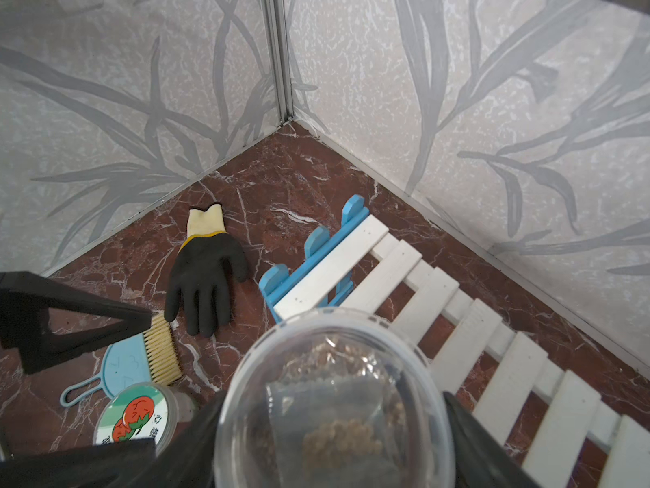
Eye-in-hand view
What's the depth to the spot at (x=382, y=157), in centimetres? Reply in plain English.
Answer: Looks like 60.7 cm.
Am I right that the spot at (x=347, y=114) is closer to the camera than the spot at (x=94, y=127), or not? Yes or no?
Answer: No.
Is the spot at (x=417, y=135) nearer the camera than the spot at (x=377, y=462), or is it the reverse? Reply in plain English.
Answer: the spot at (x=377, y=462)
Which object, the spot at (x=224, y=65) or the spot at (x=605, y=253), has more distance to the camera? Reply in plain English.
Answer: That would be the spot at (x=224, y=65).
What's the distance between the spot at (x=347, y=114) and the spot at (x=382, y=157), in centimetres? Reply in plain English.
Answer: About 11.9 cm.
